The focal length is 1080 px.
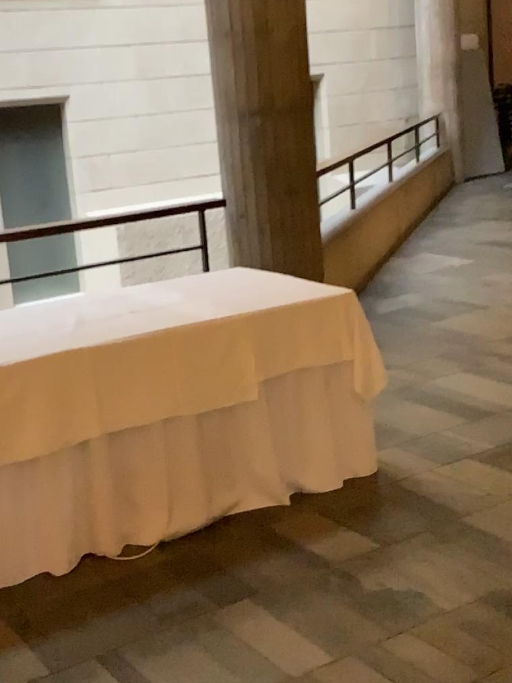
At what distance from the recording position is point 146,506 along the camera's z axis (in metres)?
3.78

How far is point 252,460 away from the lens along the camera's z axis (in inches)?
157

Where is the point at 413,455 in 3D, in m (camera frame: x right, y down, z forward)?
(0.63, 0.45, 4.36)

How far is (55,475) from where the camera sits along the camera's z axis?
11.7 ft

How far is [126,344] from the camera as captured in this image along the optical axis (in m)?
3.65

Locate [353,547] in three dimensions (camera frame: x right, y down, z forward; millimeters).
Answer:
(322, 677, 3644)

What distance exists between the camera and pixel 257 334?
3.93 m

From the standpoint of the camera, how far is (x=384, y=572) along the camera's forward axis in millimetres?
3443

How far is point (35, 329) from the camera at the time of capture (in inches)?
149

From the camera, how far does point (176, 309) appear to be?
4009 mm

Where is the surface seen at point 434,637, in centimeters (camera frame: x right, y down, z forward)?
(49, 81, 304)

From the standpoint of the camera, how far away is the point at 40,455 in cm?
353
